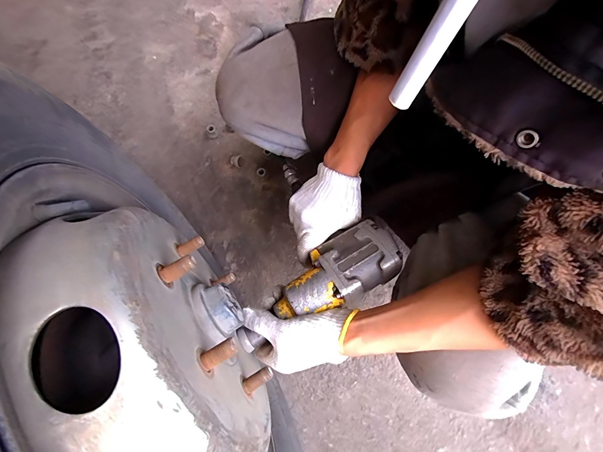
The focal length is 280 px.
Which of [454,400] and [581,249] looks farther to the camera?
[454,400]

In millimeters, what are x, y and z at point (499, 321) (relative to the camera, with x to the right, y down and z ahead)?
(171, 82, 242)

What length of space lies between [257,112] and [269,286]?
0.387 metres

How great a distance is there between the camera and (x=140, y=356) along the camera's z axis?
16.5cm

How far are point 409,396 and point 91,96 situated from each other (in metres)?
1.112

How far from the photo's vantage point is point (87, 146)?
0.974 feet

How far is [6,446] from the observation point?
0.103 m

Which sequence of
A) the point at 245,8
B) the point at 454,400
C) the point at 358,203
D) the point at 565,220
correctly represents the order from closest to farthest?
the point at 565,220, the point at 454,400, the point at 358,203, the point at 245,8

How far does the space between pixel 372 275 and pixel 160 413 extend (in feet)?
0.845

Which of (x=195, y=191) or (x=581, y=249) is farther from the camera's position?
(x=195, y=191)

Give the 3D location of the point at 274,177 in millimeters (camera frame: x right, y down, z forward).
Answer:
(-69, -120, 703)

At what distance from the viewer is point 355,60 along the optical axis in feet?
1.126

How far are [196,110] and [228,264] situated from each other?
438mm

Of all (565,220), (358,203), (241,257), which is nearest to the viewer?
(565,220)

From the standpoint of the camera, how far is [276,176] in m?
0.703

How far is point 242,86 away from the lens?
384mm

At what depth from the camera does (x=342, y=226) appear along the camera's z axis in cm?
39.5

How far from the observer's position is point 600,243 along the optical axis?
16.3 centimetres

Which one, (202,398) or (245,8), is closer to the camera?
(202,398)

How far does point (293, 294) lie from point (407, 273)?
0.580 ft

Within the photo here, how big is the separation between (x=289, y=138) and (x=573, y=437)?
836 millimetres

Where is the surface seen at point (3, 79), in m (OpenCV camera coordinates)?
(-0.215, -0.105, 0.202)

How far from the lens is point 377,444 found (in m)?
0.578
